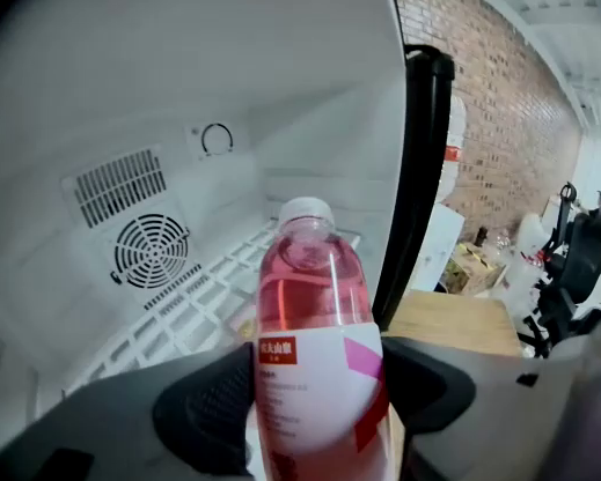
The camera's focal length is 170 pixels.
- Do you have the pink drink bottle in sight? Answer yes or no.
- yes
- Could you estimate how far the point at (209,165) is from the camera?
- around 20.3 centimetres
